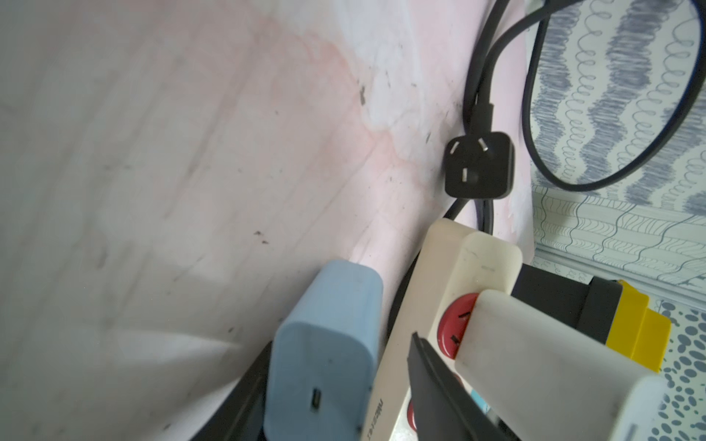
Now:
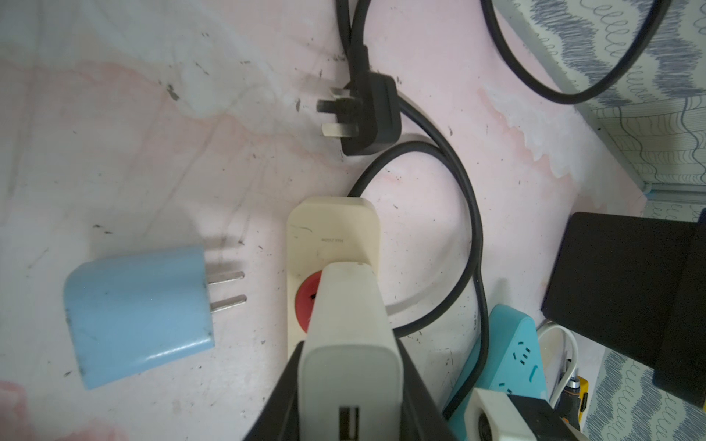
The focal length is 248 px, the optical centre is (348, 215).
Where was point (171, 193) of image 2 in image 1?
[327, 204]
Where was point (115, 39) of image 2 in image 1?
[342, 19]
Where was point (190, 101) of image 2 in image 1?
[370, 110]
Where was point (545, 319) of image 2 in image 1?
hidden
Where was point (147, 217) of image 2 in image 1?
[302, 227]
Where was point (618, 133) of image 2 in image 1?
[537, 204]
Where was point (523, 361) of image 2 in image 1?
hidden
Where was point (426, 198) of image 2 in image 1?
hidden
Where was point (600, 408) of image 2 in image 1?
hidden
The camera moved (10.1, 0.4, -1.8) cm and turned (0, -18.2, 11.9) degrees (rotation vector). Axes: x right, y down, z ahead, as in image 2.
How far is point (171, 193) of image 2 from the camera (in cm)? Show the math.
In image 1: (327, 204)
Lens distortion: small
Corrected for the turn = (327, 204) rotated by (0, 18.2, -11.9) degrees = (404, 200)
Parallax in x = 404 − 171 = 233 px
Pixels from centre = 404 − 348 = 56 px
Depth = (focal length × move right − pixels from centre × move ahead) ÷ parallax = (248 × 10.1 − 56 × (-1.8)) ÷ 233 = (2504.8 − (-100.8)) ÷ 233 = 2605.6 ÷ 233 = 11.2 cm
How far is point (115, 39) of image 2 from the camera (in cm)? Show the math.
In image 1: (342, 19)
Lens distortion: small, but non-square pixels can throw off triangulation
Depth ≈ 9.5 cm
